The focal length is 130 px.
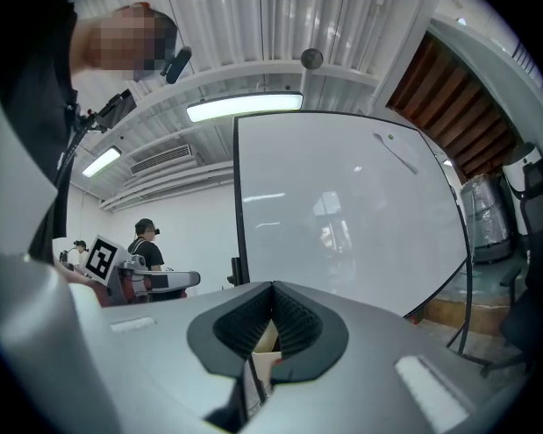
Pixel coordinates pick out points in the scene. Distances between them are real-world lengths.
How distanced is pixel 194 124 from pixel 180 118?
213 millimetres

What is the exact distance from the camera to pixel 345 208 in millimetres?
371

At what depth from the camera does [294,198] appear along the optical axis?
1.247 feet

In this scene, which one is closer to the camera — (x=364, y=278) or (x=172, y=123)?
(x=364, y=278)

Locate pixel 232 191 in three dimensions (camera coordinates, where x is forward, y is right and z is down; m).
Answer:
(2.404, -0.723, -0.478)

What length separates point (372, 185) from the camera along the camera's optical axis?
0.40 m

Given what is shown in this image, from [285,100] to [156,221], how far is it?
309.0 cm

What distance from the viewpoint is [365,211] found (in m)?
0.37

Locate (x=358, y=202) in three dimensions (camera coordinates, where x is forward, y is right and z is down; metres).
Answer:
(0.377, 0.277, -0.048)

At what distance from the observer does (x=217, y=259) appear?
2045mm

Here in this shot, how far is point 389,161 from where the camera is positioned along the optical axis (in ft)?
1.41

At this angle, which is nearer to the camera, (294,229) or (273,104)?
(294,229)

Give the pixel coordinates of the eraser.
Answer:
(391, 137)

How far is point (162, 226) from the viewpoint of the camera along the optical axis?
2.23 meters

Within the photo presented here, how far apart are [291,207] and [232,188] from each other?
2.25 metres

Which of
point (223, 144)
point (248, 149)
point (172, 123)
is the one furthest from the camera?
point (223, 144)

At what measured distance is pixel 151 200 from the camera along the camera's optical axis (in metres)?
2.38

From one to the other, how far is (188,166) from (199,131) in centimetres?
60.7
